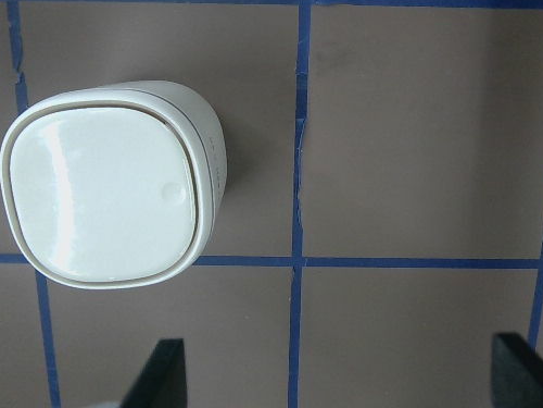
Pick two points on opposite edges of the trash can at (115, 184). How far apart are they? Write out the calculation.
Physical size ≈ 13.2 cm
Edge pixels: (100, 88), (132, 287)
Size in the image = sqrt((132 - 100)^2 + (287 - 88)^2) = 202 px
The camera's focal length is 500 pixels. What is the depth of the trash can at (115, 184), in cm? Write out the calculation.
Depth = focal length * physical size / size in the image = 500 * 13.2 / 202 = 32.7 cm
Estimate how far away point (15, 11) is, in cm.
41.9
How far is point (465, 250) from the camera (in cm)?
48.2
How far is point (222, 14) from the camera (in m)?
0.424
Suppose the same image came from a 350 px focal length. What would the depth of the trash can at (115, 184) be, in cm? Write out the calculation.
Depth = focal length * physical size / size in the image = 350 * 13.2 / 202 = 22.9 cm
